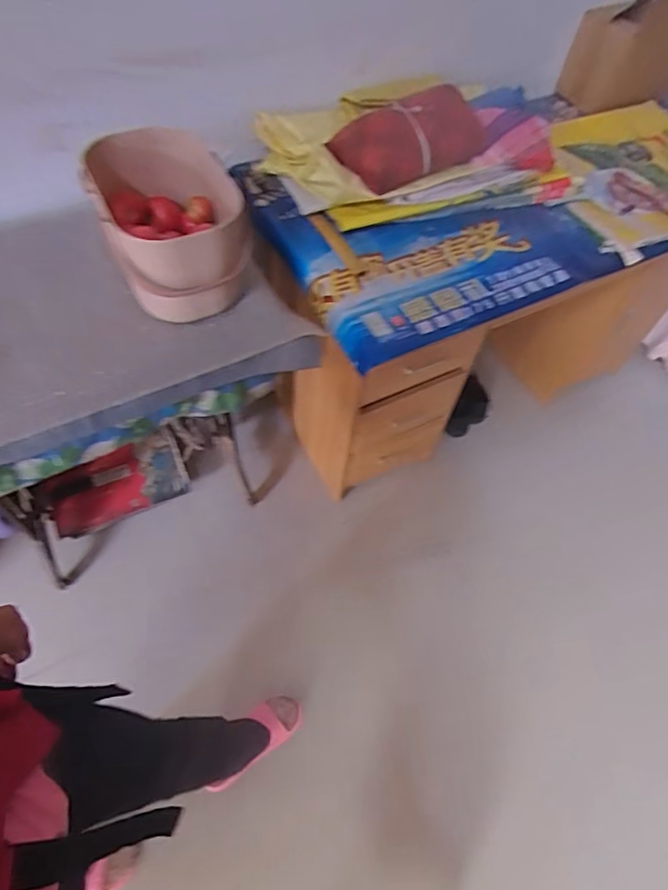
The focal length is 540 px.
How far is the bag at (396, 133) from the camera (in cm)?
106.5
